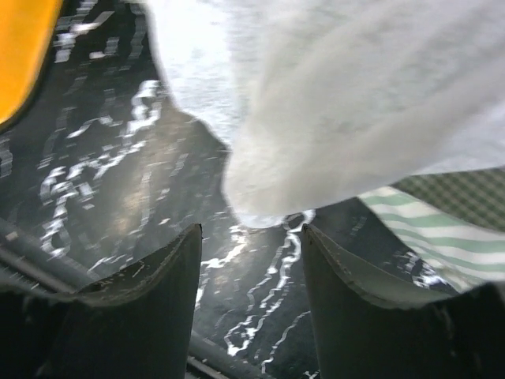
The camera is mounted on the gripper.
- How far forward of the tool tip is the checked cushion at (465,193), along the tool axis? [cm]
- It's 1.9cm.
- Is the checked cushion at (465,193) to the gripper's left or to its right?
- Hmm, right.
